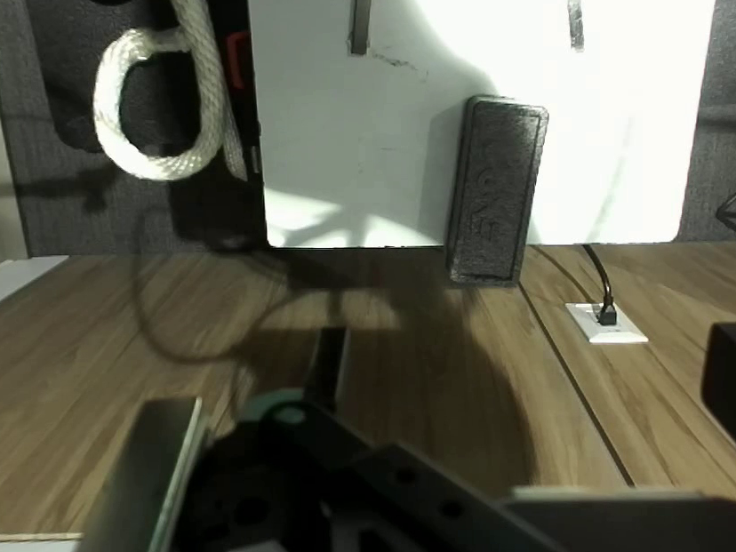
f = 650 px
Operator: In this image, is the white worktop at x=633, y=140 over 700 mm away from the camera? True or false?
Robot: false
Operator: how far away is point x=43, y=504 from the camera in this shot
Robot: Along the camera's viewing axis, point x=43, y=504 is 649 mm out.
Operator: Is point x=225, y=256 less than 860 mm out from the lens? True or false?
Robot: false
